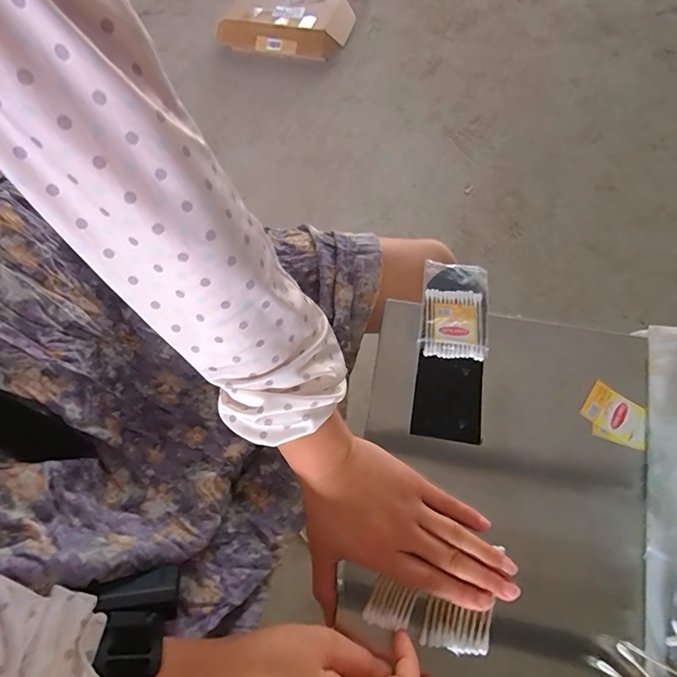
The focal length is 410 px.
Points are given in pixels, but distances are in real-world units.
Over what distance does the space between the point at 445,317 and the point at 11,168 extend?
0.340m

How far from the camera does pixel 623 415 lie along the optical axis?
1.211 ft

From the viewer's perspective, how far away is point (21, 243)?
297mm

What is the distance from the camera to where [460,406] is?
14.73 inches

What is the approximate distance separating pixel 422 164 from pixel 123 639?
1258 mm

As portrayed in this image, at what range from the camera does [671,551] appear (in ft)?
1.011

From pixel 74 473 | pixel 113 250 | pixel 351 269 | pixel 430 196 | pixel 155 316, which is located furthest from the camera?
pixel 430 196

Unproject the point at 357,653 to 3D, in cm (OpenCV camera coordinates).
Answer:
(1.2, 20.4, 26.9)

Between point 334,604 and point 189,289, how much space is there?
267mm

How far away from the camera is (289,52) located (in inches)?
56.45

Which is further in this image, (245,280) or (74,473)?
(74,473)

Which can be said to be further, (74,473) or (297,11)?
(297,11)

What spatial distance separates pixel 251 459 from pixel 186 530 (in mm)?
85

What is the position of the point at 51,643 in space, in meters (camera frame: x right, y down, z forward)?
(-0.156, 0.166, 0.225)

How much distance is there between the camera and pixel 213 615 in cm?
32.1

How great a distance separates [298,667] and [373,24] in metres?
1.872

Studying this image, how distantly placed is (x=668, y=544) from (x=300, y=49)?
1648 millimetres

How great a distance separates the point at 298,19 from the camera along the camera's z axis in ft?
4.758

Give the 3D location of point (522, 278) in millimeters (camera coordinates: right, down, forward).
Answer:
(464, -151, 1044)

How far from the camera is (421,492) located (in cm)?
32.3

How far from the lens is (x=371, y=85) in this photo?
1452 mm

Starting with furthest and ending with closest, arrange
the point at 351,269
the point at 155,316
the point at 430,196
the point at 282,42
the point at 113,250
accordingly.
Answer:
the point at 282,42
the point at 430,196
the point at 351,269
the point at 155,316
the point at 113,250

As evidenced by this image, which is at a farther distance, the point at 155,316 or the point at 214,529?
the point at 214,529
